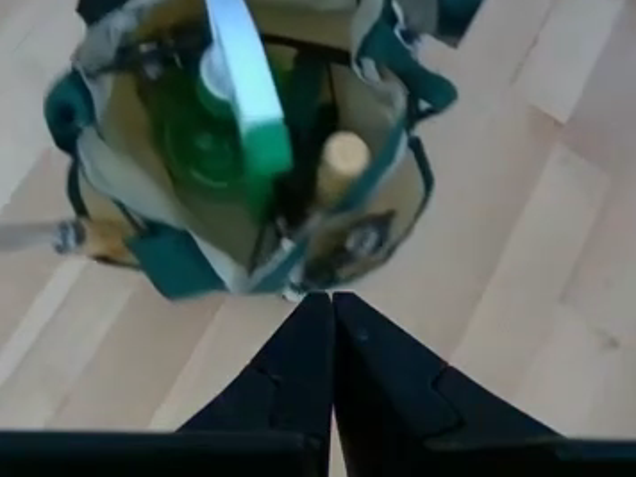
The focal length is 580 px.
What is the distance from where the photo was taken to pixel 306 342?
0.083 meters

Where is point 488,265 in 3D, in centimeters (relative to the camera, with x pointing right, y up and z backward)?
(10.9, -1.7, -38.3)

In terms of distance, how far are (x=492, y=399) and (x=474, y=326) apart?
1.044 ft

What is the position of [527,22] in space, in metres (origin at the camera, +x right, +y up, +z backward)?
(0.149, 0.155, -0.418)

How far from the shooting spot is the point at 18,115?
337 mm

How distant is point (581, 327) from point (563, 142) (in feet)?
0.412

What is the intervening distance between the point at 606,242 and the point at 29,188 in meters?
0.374

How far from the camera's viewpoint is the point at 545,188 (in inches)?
15.74

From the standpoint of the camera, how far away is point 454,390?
0.070m

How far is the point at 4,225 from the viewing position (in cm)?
32.6

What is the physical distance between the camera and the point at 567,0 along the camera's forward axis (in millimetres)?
428

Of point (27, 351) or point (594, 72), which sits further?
point (594, 72)

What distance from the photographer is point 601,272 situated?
39.8 cm

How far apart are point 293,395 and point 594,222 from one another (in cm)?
38.6

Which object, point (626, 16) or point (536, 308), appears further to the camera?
point (626, 16)

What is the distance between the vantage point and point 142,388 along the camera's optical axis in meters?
0.329

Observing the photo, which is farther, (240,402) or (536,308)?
(536,308)
